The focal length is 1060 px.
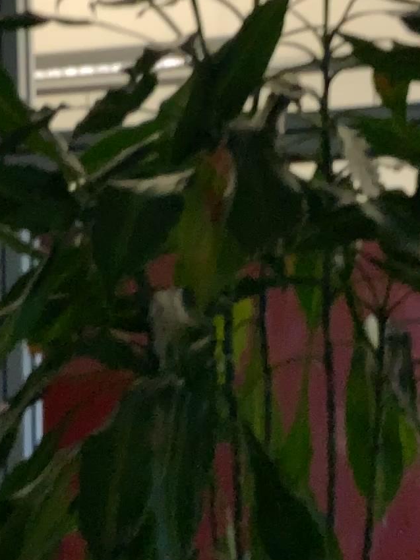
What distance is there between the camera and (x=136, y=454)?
85cm

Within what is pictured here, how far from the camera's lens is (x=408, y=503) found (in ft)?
7.06

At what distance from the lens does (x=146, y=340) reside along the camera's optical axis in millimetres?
1011

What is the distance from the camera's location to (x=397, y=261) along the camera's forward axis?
0.96m

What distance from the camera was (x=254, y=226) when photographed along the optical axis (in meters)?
0.89

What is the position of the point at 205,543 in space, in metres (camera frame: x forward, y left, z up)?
(1.05, 0.00, -0.26)

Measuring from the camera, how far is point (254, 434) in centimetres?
111

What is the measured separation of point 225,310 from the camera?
1012mm

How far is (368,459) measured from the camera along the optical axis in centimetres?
137

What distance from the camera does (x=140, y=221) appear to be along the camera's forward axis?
0.79 meters
